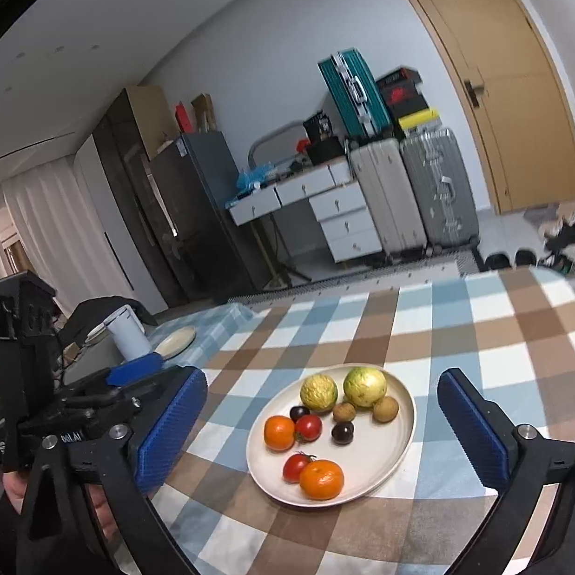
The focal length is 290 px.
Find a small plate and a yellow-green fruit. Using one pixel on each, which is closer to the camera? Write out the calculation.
Small plate: pixel (178, 341), depth ~ 96.8 cm
Yellow-green fruit: pixel (318, 393), depth ~ 31.8 cm
Depths: 31.8 < 96.8
Closer to the camera: yellow-green fruit
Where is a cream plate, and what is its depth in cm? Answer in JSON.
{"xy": [377, 448], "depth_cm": 26.1}
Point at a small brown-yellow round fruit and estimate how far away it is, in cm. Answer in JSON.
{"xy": [385, 408], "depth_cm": 28.1}
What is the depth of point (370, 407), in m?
0.315
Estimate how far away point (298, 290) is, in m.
2.046
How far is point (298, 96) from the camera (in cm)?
185.2
